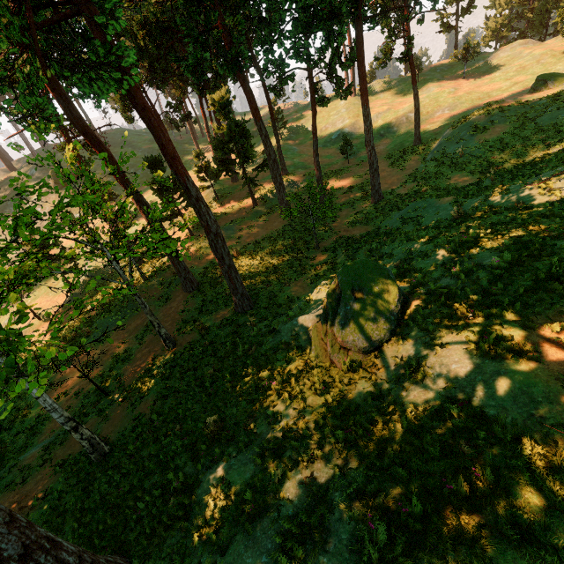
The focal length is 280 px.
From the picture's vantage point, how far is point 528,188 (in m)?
13.3

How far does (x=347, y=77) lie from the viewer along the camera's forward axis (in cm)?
5988

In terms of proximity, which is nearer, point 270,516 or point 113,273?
point 270,516

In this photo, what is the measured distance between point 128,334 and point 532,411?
22.6 m

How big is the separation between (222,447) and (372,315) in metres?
6.62

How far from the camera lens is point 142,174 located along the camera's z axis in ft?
198

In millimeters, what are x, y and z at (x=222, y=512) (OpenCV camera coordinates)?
(-1547, 5992, 7332)

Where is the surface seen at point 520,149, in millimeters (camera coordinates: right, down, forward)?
(18240, -10148, 21578)

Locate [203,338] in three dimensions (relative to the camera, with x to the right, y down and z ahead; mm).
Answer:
(-4763, 3433, 17031)

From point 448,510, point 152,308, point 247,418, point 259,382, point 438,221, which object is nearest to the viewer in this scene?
point 448,510

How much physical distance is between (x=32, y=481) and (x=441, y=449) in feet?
53.9

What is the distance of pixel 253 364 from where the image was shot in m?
12.2

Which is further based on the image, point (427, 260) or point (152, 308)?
point (152, 308)

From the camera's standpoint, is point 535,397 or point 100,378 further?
point 100,378

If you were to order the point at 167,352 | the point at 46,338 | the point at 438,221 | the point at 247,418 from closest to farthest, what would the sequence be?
1. the point at 247,418
2. the point at 438,221
3. the point at 167,352
4. the point at 46,338

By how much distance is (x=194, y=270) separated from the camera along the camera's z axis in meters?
24.8

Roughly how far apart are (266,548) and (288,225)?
24268 mm

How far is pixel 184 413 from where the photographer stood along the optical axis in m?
11.9

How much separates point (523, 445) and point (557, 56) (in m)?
53.8

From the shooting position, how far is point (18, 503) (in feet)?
37.9

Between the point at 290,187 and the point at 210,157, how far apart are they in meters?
29.5

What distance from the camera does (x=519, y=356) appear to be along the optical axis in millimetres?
6215

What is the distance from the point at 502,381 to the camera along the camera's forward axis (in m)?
5.97
